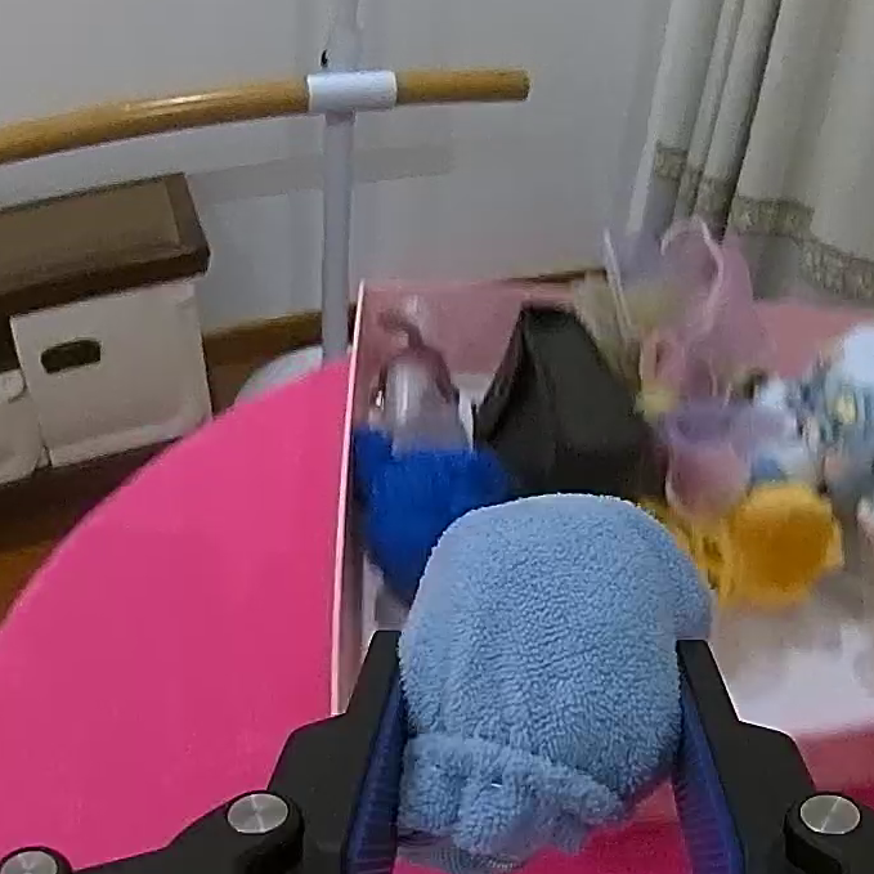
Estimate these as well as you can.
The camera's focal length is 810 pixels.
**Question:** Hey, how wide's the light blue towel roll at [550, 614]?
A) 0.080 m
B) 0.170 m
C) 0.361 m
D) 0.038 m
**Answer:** D)

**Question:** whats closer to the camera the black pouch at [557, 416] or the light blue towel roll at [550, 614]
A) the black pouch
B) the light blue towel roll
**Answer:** B)

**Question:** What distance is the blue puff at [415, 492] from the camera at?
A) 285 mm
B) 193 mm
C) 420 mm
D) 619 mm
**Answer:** A)

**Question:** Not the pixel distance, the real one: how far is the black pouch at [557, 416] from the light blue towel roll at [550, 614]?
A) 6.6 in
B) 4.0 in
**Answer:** A)

